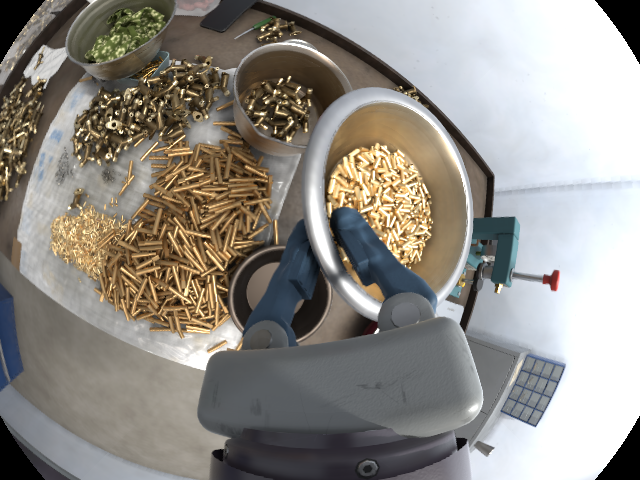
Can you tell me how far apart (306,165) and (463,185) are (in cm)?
13.6

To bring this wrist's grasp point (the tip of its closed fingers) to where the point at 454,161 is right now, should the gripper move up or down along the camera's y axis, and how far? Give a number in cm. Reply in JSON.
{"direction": "up", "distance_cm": 5.6}

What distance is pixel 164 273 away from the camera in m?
0.27

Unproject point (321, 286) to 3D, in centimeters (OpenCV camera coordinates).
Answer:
(0.2, 7.5, 34.8)

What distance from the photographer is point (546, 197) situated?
102.8cm

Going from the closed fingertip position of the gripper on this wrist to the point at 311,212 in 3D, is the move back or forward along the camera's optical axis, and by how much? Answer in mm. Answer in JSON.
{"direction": "back", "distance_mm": 30}

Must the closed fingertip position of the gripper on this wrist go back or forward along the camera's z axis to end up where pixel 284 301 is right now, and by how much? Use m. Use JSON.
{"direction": "back", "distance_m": 0.035}

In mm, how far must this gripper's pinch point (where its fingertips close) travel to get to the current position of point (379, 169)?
56

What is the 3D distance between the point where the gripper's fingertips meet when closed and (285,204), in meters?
0.25

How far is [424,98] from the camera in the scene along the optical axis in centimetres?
45.8

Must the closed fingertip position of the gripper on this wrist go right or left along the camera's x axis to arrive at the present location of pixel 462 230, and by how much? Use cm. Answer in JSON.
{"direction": "right", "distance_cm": 11.0}

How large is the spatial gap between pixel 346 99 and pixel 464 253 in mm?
139

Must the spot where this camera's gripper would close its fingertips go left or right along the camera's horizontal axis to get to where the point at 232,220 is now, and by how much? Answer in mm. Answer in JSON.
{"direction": "left", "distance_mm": 130}

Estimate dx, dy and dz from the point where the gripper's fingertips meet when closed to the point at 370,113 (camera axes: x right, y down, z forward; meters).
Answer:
(0.027, -0.073, -0.002)

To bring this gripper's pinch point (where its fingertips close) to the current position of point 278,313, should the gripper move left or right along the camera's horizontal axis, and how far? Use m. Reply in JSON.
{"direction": "left", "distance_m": 0.021}

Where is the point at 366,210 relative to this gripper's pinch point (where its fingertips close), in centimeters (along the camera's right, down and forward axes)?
(2.4, -1.1, 1.1)

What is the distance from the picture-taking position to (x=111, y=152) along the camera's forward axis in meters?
0.22

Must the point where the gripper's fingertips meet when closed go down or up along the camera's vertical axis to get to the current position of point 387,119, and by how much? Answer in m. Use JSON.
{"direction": "up", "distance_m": 0.077}

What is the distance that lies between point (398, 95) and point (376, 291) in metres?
0.13

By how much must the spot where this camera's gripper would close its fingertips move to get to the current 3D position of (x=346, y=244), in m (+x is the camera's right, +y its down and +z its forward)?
(0.007, 0.009, -0.027)
